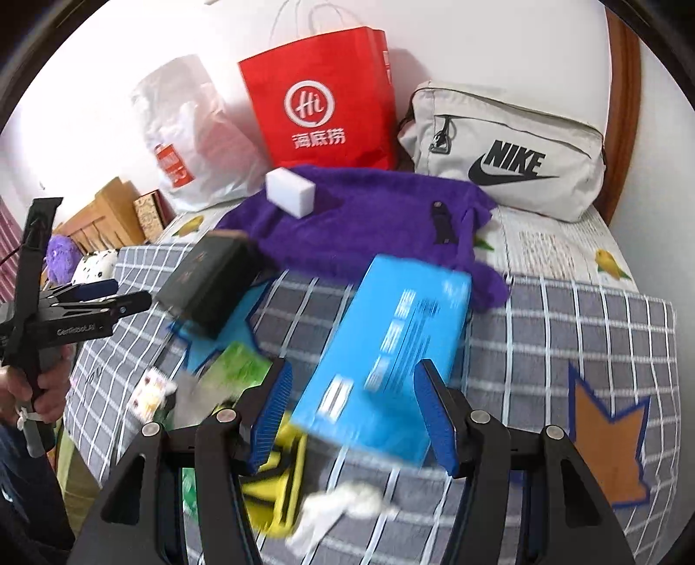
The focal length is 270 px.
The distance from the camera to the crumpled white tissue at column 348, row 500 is 14 cm.
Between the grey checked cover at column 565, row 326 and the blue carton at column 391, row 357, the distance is 19 cm.
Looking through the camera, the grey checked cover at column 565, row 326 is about 21 cm away.
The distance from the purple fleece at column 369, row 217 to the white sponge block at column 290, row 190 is 12 cm.
